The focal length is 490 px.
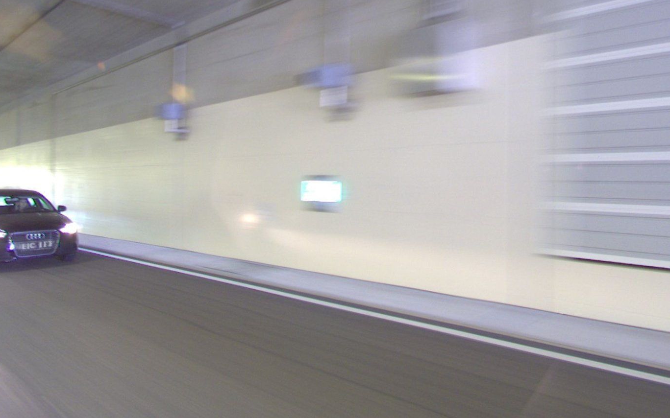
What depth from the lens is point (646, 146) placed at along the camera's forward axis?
450 centimetres

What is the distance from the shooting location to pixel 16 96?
20287 mm

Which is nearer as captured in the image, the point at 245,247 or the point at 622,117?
the point at 622,117

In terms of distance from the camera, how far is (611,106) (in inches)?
185

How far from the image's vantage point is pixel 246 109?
9.18 meters

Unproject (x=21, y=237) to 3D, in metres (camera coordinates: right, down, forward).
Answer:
(-5.90, 0.51, 9.77)

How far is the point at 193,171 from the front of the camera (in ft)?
34.9

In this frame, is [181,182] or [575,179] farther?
[181,182]

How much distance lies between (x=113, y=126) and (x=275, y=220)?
7.47 meters

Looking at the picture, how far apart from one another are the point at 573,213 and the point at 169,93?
9.28 meters

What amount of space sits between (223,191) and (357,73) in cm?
402

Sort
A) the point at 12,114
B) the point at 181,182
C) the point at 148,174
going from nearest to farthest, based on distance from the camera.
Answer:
the point at 181,182, the point at 148,174, the point at 12,114

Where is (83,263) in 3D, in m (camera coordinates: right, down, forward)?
(-4.59, 0.95, 9.40)

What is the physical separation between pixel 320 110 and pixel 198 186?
3944 mm

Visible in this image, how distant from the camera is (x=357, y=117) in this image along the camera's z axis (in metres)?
7.16

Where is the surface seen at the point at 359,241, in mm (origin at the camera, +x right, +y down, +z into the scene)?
(363, 460, 7279)

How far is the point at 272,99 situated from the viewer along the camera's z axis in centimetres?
860

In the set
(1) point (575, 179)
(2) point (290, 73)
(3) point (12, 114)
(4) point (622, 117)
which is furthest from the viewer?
(3) point (12, 114)

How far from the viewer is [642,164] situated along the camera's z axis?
4524 mm

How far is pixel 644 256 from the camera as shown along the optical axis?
4.59 metres

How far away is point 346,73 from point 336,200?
6.14ft

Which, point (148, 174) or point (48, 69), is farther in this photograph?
point (48, 69)

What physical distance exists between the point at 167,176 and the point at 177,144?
0.88 meters
